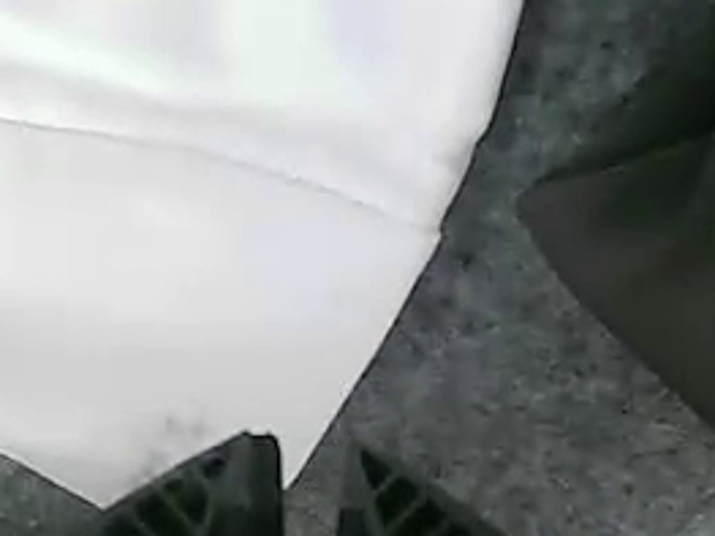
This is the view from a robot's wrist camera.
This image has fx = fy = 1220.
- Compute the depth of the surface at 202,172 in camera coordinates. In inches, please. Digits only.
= 7.7
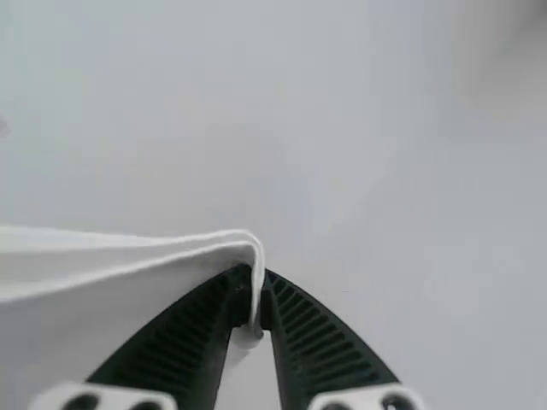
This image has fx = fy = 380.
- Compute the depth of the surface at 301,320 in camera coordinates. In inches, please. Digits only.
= 4.0
